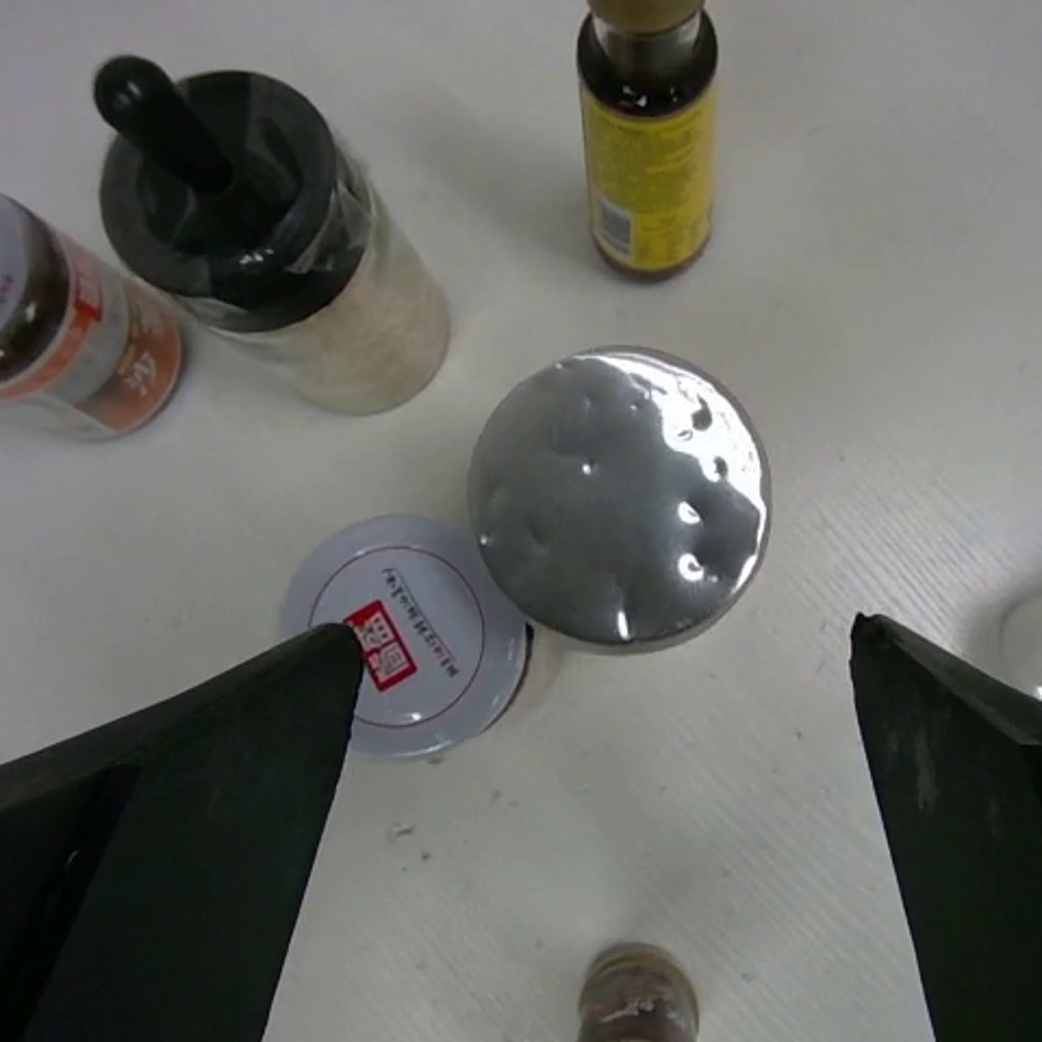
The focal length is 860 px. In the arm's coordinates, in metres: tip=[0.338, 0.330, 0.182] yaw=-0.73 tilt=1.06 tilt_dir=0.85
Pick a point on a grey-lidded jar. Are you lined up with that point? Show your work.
Grey-lidded jar: pixel (619, 496)
Going straight down, the gripper lands at: (605, 639)
Gap right in the picture ~ 0.004 m
Gap up in the picture ~ 0.026 m
Picture right, in the arm's axes = (cos(yaw), sin(yaw)) = (cos(-0.73), sin(-0.73)) = (0.745, -0.667)
Picture up, in the arm's axes = (-sin(yaw), cos(yaw)) = (0.667, 0.745)
Move = gap right * picture right + gap up * picture up = 0.004 * (0.745, -0.667) + 0.026 * (0.667, 0.745) = (0.020, 0.017) m
Target = tip + move = (0.338, 0.330) + (0.020, 0.017) = (0.358, 0.347) m
Length of the move = sqrt(0.020**2 + 0.017**2) = 0.026 m
Lined up (within 0.02 m)? 0.026 >= 0.02, so no
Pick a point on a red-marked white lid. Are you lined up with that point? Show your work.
Red-marked white lid: pixel (387, 639)
Going straight down, the gripper lands at: (605, 639)
Gap right in the picture ~ -0.057 m
Gap up in the picture ~ 0.004 m
Picture right, in the arm's axes = (cos(yaw), sin(yaw)) = (cos(-0.73), sin(-0.73)) = (0.745, -0.667)
Picture up, in the arm's axes = (-sin(yaw), cos(yaw)) = (0.667, 0.745)
Move = gap right * picture right + gap up * picture up = -0.057 * (0.745, -0.667) + 0.004 * (0.667, 0.745) = (-0.040, 0.041) m
Target = tip + move = (0.338, 0.330) + (-0.040, 0.041) = (0.298, 0.371) m
Length of the move = sqrt((-0.040)**2 + 0.041**2) = 0.057 m
Lined up (within 0.02 m)? 0.057 >= 0.02, so no
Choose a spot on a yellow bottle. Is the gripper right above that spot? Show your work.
Yellow bottle: pixel (650, 142)
Going straight down, the gripper lands at: (605, 639)
Gap right in the picture ~ 0.010 m
Gap up in the picture ~ 0.135 m
Picture right, in the arm's axes = (cos(yaw), sin(yaw)) = (cos(-0.73), sin(-0.73)) = (0.745, -0.667)
Picture up, in the arm's axes = (-sin(yaw), cos(yaw)) = (0.667, 0.745)
Move = gap right * picture right + gap up * picture up = 0.010 * (0.745, -0.667) + 0.135 * (0.667, 0.745) = (0.097, 0.094) m
Target = tip + move = (0.338, 0.330) + (0.097, 0.094) = (0.435, 0.424) m
Length of the move = sqrt(0.097**2 + 0.094**2) = 0.135 m
Lined up (within 0.02 m)? 0.135 >= 0.02, so no
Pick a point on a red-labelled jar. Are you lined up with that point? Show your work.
Red-labelled jar: pixel (33, 305)
Going straight down, the gripper lands at: (605, 639)
Gap right in the picture ~ -0.164 m
Gap up in the picture ~ 0.100 m
Picture right, in the arm's axes = (cos(yaw), sin(yaw)) = (cos(-0.73), sin(-0.73)) = (0.745, -0.667)
Picture up, in the arm's axes = (-sin(yaw), cos(yaw)) = (0.667, 0.745)
Move = gap right * picture right + gap up * picture up = -0.164 * (0.745, -0.667) + 0.100 * (0.667, 0.745) = (-0.055, 0.184) m
Target = tip + move = (0.338, 0.330) + (-0.055, 0.184) = (0.283, 0.514) m
Length of the move = sqrt((-0.055)**2 + 0.184**2) = 0.192 m
Lined up (within 0.02 m)? 0.192 >= 0.02, so no
